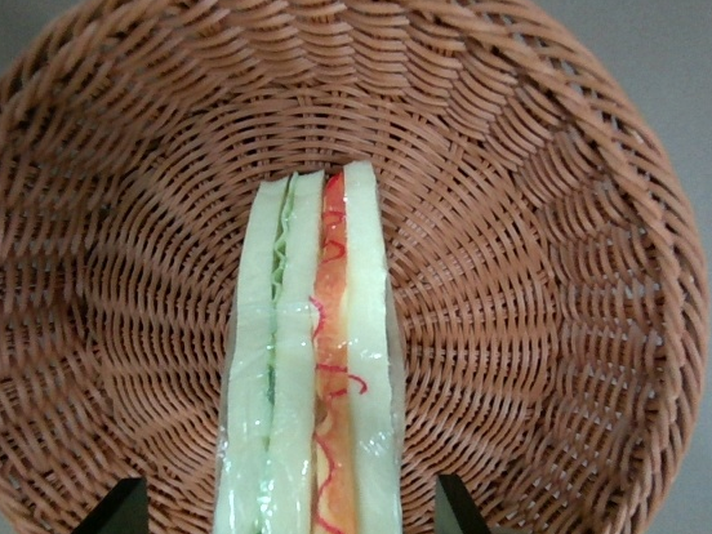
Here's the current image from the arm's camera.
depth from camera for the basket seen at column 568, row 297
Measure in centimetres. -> 21cm
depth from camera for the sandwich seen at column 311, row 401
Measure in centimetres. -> 14cm
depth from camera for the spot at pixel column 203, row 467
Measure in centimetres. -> 24cm
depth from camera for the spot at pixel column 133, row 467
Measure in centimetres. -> 24cm
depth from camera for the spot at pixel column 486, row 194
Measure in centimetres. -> 21cm
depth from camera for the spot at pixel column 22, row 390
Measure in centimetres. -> 22cm
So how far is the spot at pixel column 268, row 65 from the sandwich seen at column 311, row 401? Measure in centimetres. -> 13cm
